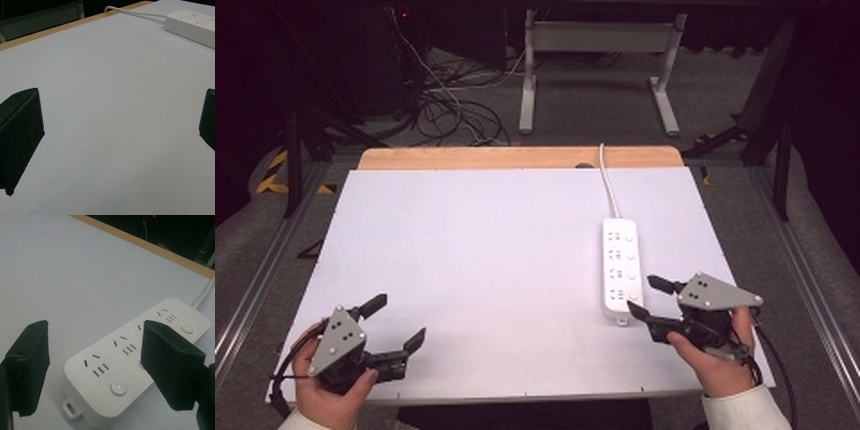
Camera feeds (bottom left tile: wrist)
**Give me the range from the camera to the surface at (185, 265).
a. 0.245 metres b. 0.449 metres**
b.

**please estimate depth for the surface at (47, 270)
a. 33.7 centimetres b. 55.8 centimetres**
a.

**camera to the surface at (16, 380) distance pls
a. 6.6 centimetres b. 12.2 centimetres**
a.

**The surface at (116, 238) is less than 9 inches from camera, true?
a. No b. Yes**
a.

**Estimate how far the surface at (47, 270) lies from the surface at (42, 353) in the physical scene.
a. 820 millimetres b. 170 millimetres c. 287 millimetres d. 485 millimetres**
c.

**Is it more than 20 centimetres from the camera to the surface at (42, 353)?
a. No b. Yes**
a.

